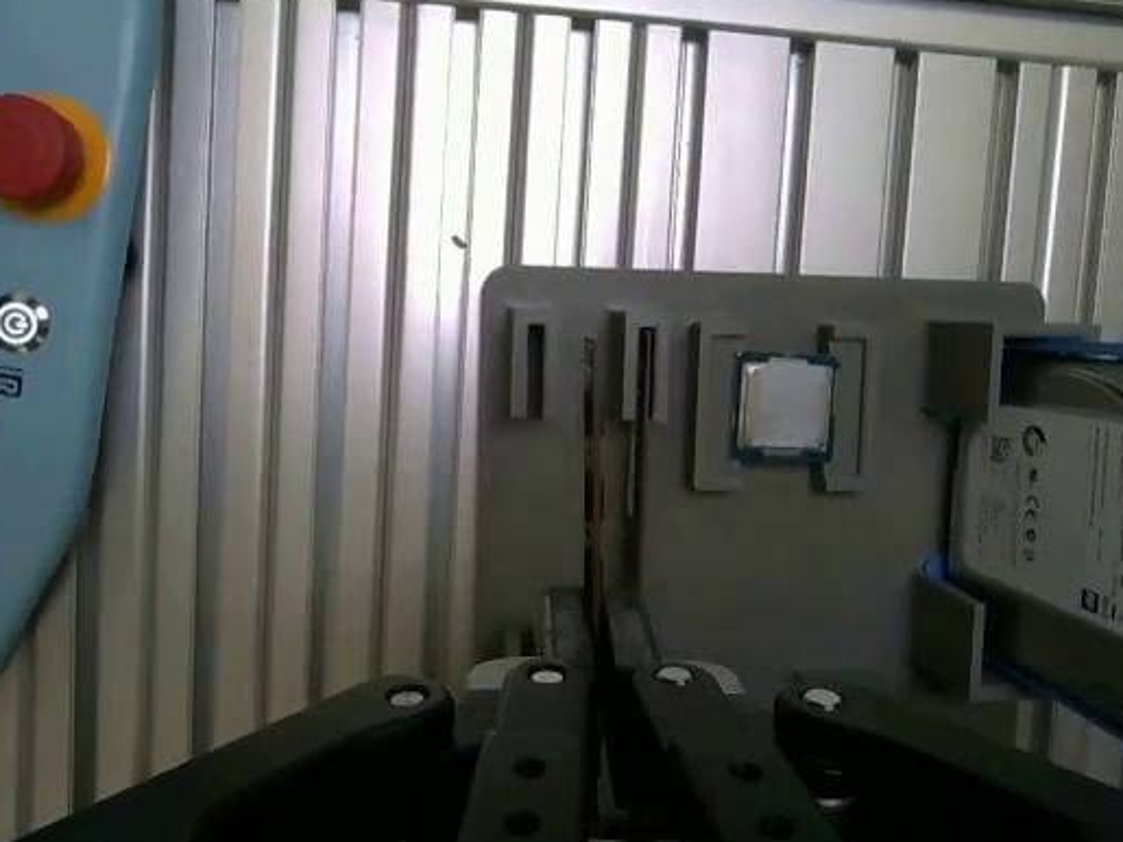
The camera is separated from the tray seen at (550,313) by 27.4 centimeters.
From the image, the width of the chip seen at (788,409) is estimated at 3.3 centimeters.
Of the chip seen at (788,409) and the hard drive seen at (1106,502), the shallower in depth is the hard drive.
